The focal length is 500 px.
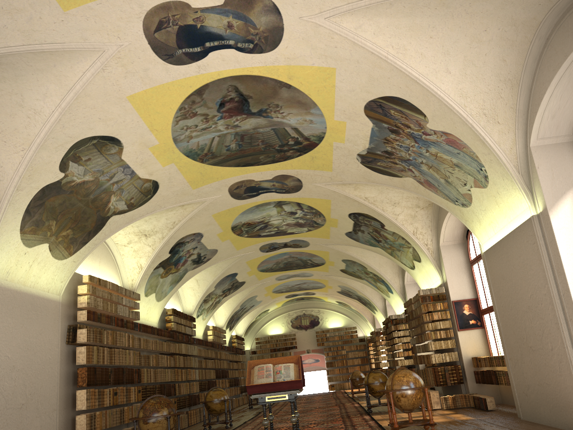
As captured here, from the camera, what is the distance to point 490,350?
1580 cm

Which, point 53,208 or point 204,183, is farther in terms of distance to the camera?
point 204,183

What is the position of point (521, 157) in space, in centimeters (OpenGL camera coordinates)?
(462, 133, -975)

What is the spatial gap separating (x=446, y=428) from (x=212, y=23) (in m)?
9.93

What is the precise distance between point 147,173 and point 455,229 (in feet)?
33.3

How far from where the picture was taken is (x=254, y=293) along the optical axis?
32777 mm

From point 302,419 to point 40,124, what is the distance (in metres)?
13.1

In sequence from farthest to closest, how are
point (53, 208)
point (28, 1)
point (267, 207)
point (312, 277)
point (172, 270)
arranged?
point (312, 277) > point (172, 270) > point (267, 207) > point (53, 208) > point (28, 1)

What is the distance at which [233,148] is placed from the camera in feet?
43.5

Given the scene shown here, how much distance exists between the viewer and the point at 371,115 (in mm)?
11141

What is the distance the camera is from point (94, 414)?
13.0 m

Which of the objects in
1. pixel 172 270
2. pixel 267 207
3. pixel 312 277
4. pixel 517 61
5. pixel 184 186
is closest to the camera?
pixel 517 61

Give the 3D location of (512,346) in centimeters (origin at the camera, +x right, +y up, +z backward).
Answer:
(522, -281, -1145)

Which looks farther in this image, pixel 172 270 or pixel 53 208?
pixel 172 270

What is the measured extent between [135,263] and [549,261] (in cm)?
1313

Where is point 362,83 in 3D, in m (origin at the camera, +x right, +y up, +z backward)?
(1.54, 2.87, -10.06)

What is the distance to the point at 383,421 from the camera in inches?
561

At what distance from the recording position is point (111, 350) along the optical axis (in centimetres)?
1451

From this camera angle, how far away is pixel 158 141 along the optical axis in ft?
39.0

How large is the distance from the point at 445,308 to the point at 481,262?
6.48 ft

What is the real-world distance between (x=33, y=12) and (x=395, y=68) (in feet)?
20.0

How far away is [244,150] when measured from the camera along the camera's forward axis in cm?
1352

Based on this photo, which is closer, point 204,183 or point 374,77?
point 374,77
